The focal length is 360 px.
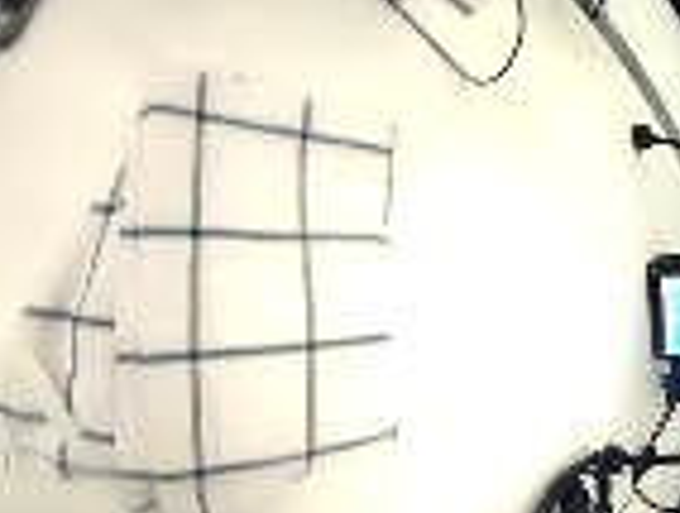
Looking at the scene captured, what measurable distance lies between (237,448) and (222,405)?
24 mm

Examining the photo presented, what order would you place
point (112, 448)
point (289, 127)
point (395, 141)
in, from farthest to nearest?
point (395, 141), point (289, 127), point (112, 448)

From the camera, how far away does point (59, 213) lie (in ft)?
0.510

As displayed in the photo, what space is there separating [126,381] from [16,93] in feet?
0.586

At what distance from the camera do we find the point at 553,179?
0.319 m

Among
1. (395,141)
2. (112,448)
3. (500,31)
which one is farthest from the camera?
(500,31)

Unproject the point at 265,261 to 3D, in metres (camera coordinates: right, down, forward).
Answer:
(-0.037, 0.002, 0.180)

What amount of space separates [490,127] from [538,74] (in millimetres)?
123

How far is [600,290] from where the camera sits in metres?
0.342

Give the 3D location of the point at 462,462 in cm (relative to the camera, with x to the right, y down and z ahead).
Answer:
(9.9, 15.8, 24.7)

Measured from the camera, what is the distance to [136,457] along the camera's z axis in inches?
5.55

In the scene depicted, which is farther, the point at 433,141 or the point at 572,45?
the point at 572,45

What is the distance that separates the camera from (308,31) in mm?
230

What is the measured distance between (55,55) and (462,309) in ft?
1.035

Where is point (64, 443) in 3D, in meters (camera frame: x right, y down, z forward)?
(-0.140, 0.090, 0.135)

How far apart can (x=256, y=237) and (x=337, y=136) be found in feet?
0.249

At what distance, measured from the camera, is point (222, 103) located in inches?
7.32

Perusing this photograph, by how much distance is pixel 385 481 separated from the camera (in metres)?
0.219

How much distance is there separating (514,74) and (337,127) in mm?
226

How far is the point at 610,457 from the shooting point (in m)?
0.325

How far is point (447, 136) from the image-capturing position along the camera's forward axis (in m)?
0.267

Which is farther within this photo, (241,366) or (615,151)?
(615,151)
